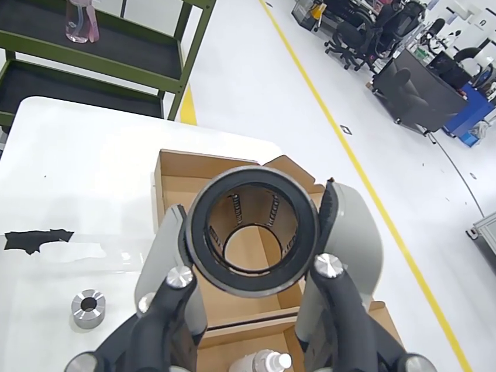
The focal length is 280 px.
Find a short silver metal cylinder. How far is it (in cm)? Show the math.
Position in the image: (89, 303)
Edge pixels: (71, 309), (104, 309)
Size in pixels = 104 - 71 = 33 px
Physical size ≈ 3.8 cm
Depth = focal length * physical size / size in pixels = 280 * 3.8 / 33 = 32.2 cm
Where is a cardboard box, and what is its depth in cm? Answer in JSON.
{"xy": [181, 175], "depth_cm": 57.6}
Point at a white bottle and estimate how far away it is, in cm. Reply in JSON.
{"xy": [261, 368], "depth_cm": 33.6}
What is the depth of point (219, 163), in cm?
58.0
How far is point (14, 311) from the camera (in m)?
0.339
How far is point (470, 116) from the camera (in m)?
3.491
